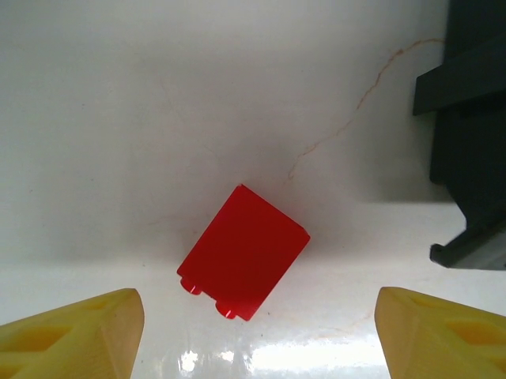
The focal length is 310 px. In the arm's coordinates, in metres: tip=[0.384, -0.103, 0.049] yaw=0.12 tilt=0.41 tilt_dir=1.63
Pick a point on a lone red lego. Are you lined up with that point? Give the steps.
Lone red lego: pixel (243, 253)
Where the gripper would land: (257, 286)
Error right in the picture ≈ -0.005 m
Error up in the picture ≈ 0.013 m
Picture right, in the arm's axes = (cos(yaw), sin(yaw)) = (cos(0.12), sin(0.12)) = (0.993, 0.120)
Picture up, in the arm's axes = (-sin(yaw), cos(yaw)) = (-0.120, 0.993)
Move = error right * picture right + error up * picture up = -0.005 * (0.993, 0.120) + 0.013 * (-0.120, 0.993) = (-0.007, 0.012) m
Goal = tip + move = (0.384, -0.103) + (-0.007, 0.012) = (0.377, -0.091) m
Length of the move = sqrt((-0.007)^2 + 0.012^2) = 0.014 m
Lined up (within 0.02 m)? 0.014 < 0.02, so yes
